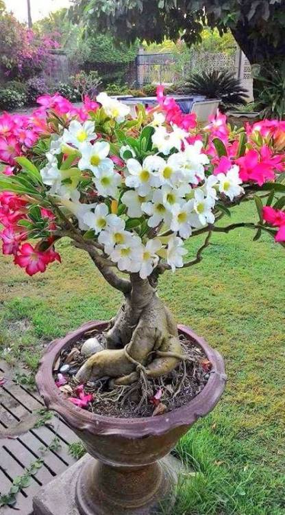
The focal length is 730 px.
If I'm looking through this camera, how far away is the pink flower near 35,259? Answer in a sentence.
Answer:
In this image, the depth of the pink flower near 35,259 is roughly 128 cm.
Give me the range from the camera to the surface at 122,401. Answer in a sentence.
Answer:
Seen from the camera, the surface at 122,401 lies at a depth of 141 cm.
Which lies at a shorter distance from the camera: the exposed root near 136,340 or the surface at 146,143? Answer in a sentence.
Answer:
Looking at the exposed root near 136,340 and the surface at 146,143, what sits nearer the lens is the surface at 146,143.
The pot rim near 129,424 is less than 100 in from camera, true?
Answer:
yes
